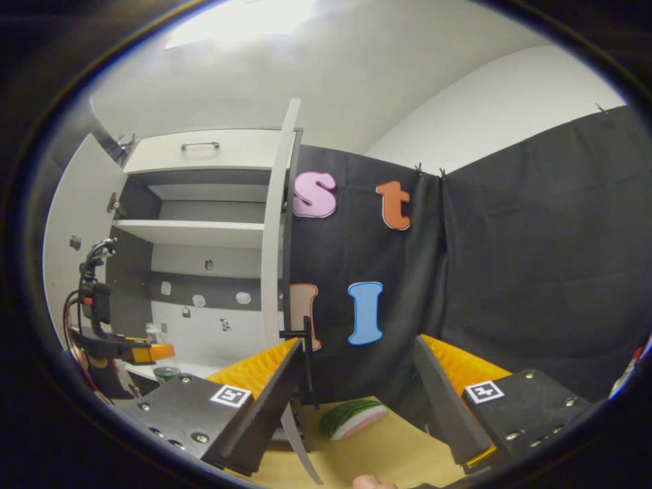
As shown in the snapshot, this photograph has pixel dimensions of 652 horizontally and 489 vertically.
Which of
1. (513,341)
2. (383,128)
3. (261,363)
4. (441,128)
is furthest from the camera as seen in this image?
(383,128)

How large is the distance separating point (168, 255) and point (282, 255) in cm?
49.4

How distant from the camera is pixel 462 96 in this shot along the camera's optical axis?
3.138 feet

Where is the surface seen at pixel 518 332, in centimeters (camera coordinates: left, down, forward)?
(-70.0, 37.6, 50.8)

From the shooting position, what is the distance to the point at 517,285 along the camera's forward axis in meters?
0.572

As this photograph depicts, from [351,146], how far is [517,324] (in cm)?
221.3

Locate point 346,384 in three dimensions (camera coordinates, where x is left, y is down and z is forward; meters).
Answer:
(-0.060, 0.663, 0.734)

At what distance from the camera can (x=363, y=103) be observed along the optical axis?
1444 mm

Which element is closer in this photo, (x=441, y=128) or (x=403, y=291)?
(x=403, y=291)

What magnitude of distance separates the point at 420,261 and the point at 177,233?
0.921m

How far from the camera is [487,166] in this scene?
0.761 meters

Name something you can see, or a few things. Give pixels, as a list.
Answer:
- watermelon-slice toy (350, 419)

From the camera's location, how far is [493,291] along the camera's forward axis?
667mm

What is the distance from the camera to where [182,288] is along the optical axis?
2.015 ft

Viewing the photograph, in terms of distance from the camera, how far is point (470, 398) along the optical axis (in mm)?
51

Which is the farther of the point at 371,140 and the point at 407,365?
the point at 371,140

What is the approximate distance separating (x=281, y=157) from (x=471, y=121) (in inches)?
54.42

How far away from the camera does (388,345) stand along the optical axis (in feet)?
2.650
